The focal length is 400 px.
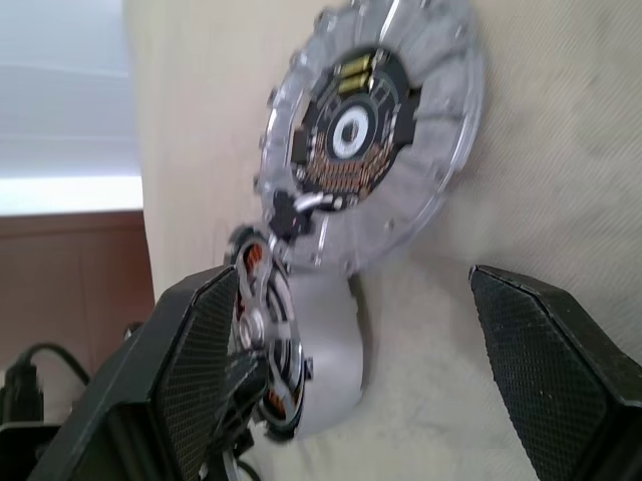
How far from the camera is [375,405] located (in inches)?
6.01

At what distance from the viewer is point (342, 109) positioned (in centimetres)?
12.9

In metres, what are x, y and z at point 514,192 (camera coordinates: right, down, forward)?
(0.049, -0.012, 0.097)

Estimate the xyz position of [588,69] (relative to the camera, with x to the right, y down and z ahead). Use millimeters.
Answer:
(57, -36, 82)

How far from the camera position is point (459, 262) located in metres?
0.112

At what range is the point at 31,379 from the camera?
19.1 cm

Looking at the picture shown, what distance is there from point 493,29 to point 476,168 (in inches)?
1.32

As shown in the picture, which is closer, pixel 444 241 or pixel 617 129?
pixel 617 129

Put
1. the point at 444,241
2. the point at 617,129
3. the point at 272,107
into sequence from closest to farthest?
the point at 617,129 < the point at 444,241 < the point at 272,107

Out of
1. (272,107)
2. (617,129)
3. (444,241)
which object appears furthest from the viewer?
(272,107)

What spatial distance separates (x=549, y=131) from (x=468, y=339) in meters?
0.058

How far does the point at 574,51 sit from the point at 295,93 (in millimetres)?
91

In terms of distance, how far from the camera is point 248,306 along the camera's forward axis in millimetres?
173

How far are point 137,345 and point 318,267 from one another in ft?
0.237

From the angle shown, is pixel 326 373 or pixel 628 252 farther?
pixel 326 373

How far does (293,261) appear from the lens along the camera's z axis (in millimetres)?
141

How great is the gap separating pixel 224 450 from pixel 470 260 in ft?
0.452

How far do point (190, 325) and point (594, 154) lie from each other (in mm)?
88

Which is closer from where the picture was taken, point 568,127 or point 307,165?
point 568,127

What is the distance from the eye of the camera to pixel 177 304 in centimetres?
7.5

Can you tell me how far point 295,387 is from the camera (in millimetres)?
145

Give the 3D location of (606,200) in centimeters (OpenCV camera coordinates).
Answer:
(6.0, -0.8, 8.1)

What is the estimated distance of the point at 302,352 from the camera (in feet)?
0.458
